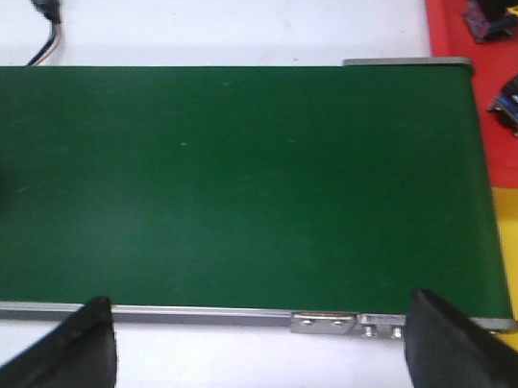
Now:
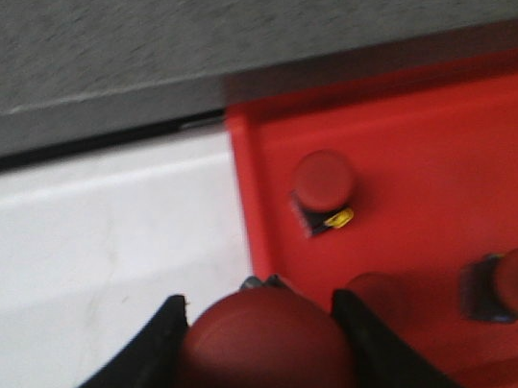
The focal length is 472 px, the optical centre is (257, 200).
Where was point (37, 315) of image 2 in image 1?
[216, 57]
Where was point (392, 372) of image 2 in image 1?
on the gripper
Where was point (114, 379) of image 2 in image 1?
on the gripper
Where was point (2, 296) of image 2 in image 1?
[188, 37]
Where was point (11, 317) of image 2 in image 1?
[193, 53]
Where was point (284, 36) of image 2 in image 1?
out of view
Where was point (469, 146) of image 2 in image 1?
out of view
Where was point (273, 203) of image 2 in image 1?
[449, 12]
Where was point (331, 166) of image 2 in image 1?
out of view
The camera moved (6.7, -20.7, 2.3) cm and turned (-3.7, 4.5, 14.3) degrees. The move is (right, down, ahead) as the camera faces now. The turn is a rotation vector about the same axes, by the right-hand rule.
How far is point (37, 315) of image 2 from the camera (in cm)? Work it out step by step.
Same point in image 1: (216, 57)
Lens distortion: small
Corrected for the turn = (216, 57) rotated by (3.7, -4.5, -14.3) degrees = (138, 41)
Disparity in y = 41 - 315 = -274 px
Pixels from centre = 41 - 200 = -159 px
Depth = (focal length * move down - pixels from centre * move ahead) / disparity = (472 * (-20.7) - (-159) * 2.3) / (-274) = (-9770.4 - (-365.7)) / (-274) = -9404.7 / (-274) = 34.3 cm
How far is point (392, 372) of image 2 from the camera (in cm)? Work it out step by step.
Same point in image 1: it moves with the camera, so can't triangulate
Depth: about 7.8 cm
